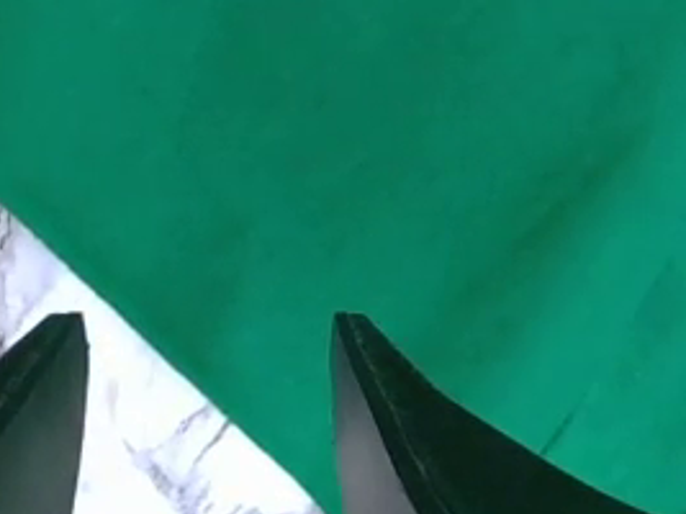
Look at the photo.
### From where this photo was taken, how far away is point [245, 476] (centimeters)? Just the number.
22.8

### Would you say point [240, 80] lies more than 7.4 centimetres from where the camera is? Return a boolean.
true

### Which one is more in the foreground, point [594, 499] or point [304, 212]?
point [594, 499]

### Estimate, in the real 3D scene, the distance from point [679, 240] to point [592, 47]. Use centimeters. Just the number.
4.6

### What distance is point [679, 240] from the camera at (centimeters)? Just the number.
21.0

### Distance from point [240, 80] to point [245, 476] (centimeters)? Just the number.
9.3

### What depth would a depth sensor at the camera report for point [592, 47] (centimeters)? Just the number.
18.9

